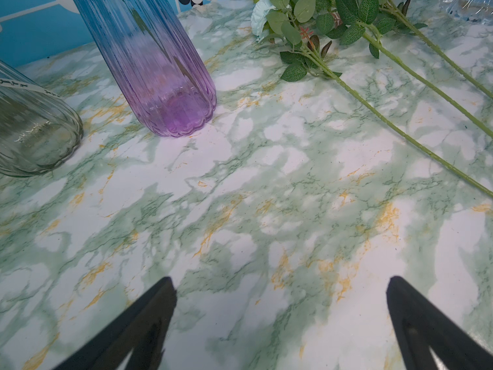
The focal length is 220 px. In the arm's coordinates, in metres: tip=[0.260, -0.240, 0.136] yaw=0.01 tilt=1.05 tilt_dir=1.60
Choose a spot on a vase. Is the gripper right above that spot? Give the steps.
Vase: at (155, 64)
Where the gripper would land: (280, 303)
Gap right in the picture ≈ -0.131 m
Gap up in the picture ≈ 0.204 m
Picture right, in the arm's axes = (cos(yaw), sin(yaw)) = (cos(0.01), sin(0.01)) = (1.000, 0.010)
Picture up, in the arm's axes = (-sin(yaw), cos(yaw)) = (-0.010, 1.000)
Move = gap right · picture right + gap up · picture up = -0.131 · (1.000, 0.010) + 0.204 · (-0.010, 1.000) = (-0.133, 0.203) m
Goal = tip + move = (0.260, -0.240) + (-0.133, 0.203) = (0.127, -0.037) m
Length of the move = √((-0.133)² + 0.203²) = 0.243 m
Lined up (within 0.02 m)? 0.243 ≥ 0.02, so no
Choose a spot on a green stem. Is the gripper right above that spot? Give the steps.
Green stem: at (369, 38)
Where the gripper would land: (280, 303)
Gap right in the picture ≈ 0.144 m
Gap up in the picture ≈ 0.334 m
Picture right, in the arm's axes = (cos(yaw), sin(yaw)) = (cos(0.01), sin(0.01)) = (1.000, 0.010)
Picture up, in the arm's axes = (-sin(yaw), cos(yaw)) = (-0.010, 1.000)
Move = gap right · picture right + gap up · picture up = 0.144 · (1.000, 0.010) + 0.334 · (-0.010, 1.000) = (0.141, 0.335) m
Goal = tip + move = (0.260, -0.240) + (0.141, 0.335) = (0.401, 0.095) m
Length of the move = √(0.141² + 0.335²) = 0.363 m
Lined up (within 0.02 m)? 0.363 ≥ 0.02, so no
